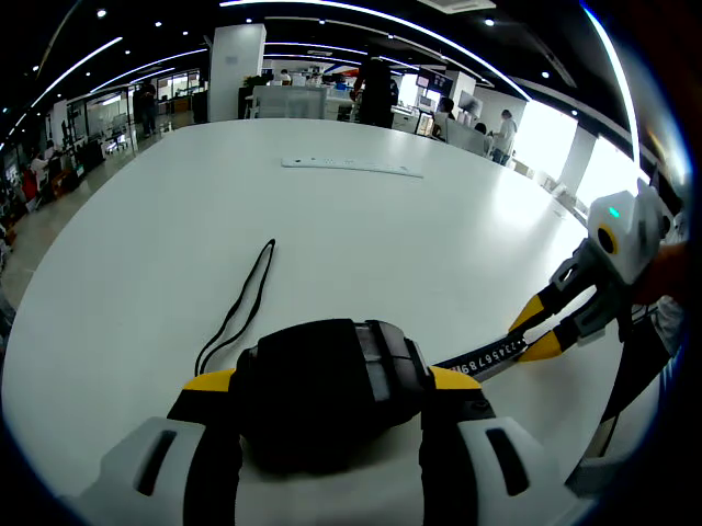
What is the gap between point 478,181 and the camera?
1.885 ft

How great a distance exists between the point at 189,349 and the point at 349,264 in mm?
159

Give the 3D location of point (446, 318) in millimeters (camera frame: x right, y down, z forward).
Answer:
(95, 46, 191)

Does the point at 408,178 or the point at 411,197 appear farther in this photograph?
the point at 408,178

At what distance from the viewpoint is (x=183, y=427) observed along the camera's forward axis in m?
0.049

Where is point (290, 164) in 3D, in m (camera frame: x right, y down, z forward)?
(-0.093, -0.185, 0.382)

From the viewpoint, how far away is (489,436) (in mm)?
48

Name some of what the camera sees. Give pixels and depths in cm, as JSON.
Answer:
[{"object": "black tape measure", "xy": [318, 400], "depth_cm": 6.4}]

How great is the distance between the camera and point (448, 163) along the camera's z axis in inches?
25.00

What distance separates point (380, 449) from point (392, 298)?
0.414 feet

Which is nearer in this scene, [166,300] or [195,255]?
[166,300]

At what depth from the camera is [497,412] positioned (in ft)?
0.415

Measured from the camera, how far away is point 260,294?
0.176 metres

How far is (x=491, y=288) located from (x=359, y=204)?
0.206 metres

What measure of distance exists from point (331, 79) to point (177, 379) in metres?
6.507

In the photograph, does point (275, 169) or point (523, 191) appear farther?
point (523, 191)

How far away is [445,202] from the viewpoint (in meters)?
0.384

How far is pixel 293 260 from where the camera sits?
0.214m
